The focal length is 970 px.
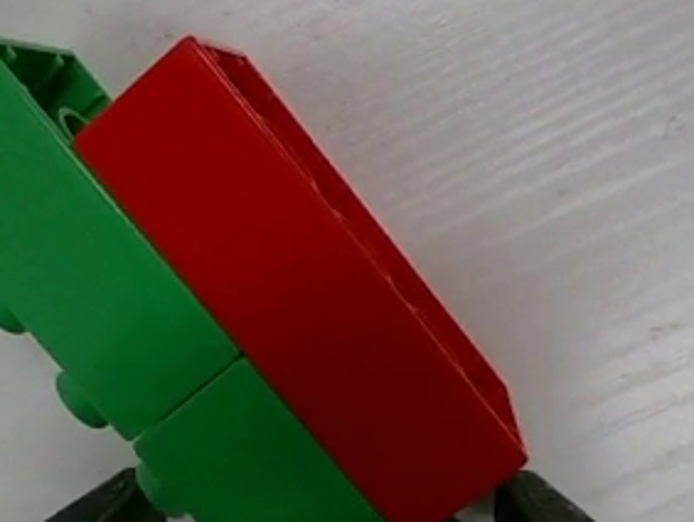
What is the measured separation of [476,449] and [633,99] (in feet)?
0.184

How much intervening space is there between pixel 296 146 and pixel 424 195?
20mm

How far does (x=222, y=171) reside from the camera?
0.113 m

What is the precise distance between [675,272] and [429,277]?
0.036m

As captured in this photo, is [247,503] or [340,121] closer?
[247,503]

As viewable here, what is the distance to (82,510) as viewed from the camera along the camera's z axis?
0.398 ft

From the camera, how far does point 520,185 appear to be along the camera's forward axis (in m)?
0.140

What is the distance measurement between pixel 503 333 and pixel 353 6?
0.051 meters

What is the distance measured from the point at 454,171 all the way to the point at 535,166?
1.2 cm

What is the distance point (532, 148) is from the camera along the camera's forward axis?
0.457 ft

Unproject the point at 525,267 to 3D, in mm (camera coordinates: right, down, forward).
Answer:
(26, 1, 142)

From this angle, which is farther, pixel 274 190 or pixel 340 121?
pixel 340 121

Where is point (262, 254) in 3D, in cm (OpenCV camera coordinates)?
(-1.0, 0.0, 11.4)

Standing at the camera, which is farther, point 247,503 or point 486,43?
point 486,43

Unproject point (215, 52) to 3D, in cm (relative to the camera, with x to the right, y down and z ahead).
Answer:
(-1.7, -2.6, 12.8)

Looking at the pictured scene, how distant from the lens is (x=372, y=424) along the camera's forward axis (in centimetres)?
11.5

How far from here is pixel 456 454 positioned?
114 mm

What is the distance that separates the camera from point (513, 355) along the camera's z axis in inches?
5.65

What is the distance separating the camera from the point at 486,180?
0.461 feet

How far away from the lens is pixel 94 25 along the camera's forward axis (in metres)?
0.141
